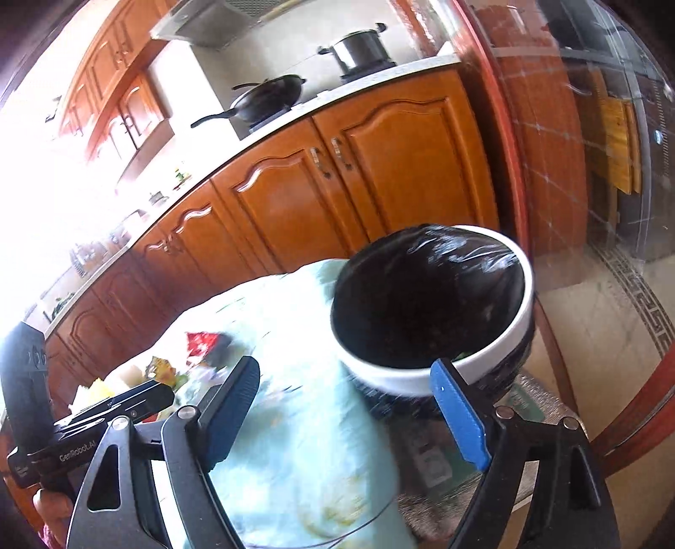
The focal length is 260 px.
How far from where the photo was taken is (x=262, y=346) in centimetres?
32.0

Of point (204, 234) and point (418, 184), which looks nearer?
point (418, 184)

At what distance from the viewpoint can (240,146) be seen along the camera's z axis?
2.358 feet

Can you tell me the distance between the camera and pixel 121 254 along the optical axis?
112.8cm

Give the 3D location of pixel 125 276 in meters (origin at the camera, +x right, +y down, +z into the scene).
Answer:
(-1.301, -0.081, 1.146)

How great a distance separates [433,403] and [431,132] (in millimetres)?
713

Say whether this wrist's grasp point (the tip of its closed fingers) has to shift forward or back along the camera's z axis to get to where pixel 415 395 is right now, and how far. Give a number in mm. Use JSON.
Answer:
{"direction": "forward", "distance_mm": 47}

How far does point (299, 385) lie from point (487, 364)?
17.0 centimetres

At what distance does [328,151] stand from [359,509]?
2.661 ft

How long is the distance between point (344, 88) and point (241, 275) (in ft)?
2.861

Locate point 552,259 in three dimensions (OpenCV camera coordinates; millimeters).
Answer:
(501, -72, 471)

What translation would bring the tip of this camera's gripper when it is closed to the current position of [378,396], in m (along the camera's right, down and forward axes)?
(0.027, 0.049, 0.066)

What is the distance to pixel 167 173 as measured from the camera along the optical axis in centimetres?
140.0

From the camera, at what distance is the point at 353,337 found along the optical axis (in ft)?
0.876

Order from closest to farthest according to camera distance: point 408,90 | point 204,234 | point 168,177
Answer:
1. point 408,90
2. point 204,234
3. point 168,177

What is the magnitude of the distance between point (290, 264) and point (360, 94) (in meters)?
0.675

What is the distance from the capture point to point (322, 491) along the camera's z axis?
0.143 meters

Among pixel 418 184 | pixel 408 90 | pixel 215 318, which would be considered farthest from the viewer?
pixel 418 184

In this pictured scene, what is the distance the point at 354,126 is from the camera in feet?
2.110

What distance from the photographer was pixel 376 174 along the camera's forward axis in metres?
0.730

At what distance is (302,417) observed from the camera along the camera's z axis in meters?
0.207

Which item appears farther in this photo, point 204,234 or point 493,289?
point 204,234

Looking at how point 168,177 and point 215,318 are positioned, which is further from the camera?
point 168,177

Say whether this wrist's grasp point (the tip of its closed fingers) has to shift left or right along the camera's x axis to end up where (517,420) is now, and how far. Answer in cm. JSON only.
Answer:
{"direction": "right", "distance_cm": 5.7}

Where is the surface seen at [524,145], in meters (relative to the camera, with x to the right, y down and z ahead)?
(0.423, -0.337, 0.427)

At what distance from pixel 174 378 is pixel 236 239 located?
0.756 m

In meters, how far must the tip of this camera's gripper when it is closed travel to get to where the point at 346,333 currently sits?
0.129
